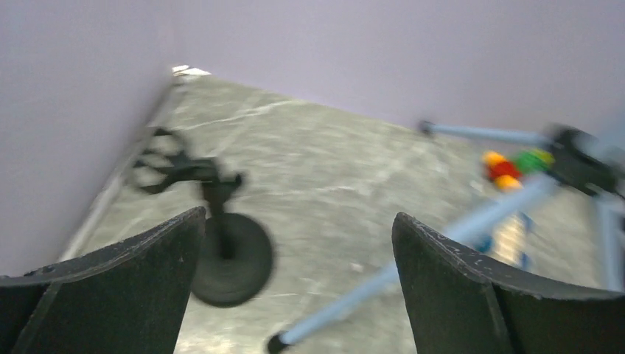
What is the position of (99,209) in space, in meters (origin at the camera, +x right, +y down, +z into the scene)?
(-0.271, 0.039, 0.403)

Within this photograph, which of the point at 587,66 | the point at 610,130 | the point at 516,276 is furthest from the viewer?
the point at 610,130

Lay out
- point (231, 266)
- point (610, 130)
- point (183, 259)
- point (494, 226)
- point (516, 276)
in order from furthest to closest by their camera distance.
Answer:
point (610, 130), point (231, 266), point (494, 226), point (183, 259), point (516, 276)

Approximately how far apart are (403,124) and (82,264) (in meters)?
0.542

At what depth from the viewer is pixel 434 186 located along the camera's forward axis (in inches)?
19.65

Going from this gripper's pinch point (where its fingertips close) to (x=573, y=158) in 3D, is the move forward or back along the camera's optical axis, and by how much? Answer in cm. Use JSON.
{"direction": "forward", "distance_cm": 7.8}

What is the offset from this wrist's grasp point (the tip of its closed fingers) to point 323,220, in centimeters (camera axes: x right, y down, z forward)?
(2.3, 4.0, 28.9)

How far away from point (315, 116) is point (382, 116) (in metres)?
0.118

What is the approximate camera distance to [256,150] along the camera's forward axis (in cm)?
48.6

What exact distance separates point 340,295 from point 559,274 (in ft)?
1.059

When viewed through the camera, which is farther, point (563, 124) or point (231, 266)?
point (563, 124)

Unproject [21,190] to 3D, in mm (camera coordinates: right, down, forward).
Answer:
(-295, 12, 320)

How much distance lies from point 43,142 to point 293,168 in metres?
0.296

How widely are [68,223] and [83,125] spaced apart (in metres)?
0.123

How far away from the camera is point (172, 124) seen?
488 millimetres

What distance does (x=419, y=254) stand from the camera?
11.2 centimetres

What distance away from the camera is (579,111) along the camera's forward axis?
475 millimetres

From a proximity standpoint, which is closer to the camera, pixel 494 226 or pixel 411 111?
pixel 494 226

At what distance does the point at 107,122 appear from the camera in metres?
0.424

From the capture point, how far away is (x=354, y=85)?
519mm

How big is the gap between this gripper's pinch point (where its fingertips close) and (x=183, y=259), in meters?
0.053

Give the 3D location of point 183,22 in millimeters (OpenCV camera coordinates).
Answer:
(-201, -246, 496)

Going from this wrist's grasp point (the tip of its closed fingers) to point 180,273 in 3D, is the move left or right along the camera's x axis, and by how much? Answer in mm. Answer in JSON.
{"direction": "left", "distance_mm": 44}

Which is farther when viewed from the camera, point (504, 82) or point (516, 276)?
point (504, 82)

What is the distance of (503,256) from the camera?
0.417m

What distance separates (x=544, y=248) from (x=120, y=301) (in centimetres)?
55.5

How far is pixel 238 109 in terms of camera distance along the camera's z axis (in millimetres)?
525
